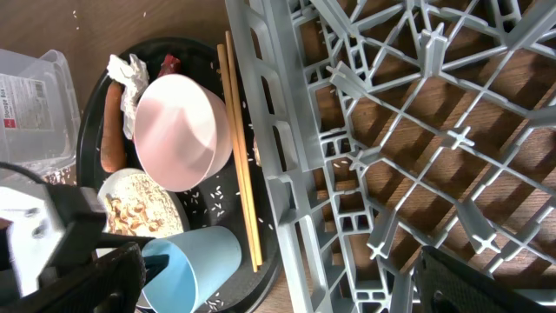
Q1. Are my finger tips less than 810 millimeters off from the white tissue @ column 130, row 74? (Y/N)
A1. Y.

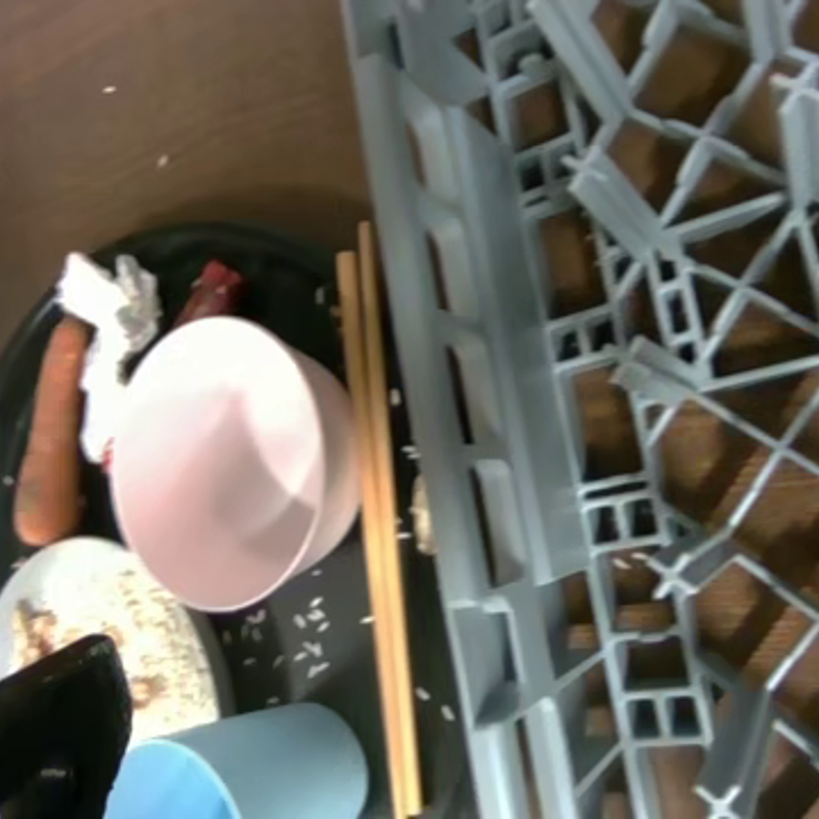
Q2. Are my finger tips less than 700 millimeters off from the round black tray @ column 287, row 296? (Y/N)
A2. Y.

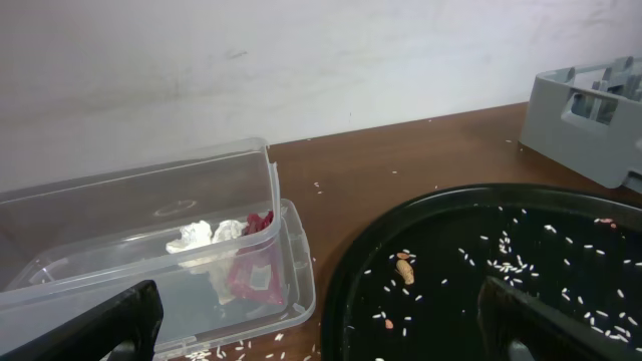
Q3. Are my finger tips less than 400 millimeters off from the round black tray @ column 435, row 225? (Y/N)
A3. Y.

